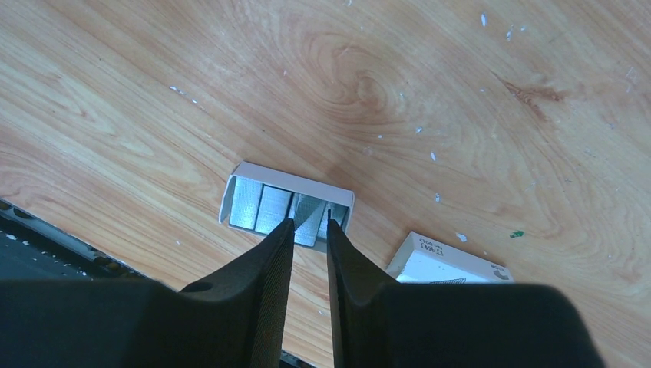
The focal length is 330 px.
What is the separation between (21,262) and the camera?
20.6 cm

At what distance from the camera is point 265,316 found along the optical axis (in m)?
0.081

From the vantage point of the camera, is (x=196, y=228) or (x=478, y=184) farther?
(x=196, y=228)

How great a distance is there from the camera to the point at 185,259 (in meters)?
0.189

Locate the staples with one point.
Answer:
[259, 208]

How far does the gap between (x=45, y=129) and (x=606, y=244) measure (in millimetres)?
274

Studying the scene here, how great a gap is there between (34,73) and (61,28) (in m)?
0.027

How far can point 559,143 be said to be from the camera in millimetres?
135

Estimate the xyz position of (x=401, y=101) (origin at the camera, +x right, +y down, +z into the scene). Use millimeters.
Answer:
(32, -33, 134)

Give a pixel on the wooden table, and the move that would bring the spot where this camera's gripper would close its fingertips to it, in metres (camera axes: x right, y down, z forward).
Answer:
[430, 92], offset (0.049, -0.055, -0.018)

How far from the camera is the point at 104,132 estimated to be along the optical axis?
0.510 ft

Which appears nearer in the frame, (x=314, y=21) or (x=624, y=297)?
(x=314, y=21)

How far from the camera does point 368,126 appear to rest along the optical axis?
140 millimetres

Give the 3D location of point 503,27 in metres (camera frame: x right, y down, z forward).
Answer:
(0.065, -0.056, 0.117)

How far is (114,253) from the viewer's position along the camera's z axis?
19.3cm

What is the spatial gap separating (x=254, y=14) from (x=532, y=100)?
0.369ft

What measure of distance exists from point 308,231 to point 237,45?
0.085m

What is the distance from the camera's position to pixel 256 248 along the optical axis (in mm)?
105

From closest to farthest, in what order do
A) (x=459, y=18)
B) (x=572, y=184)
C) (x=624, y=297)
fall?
(x=459, y=18)
(x=572, y=184)
(x=624, y=297)
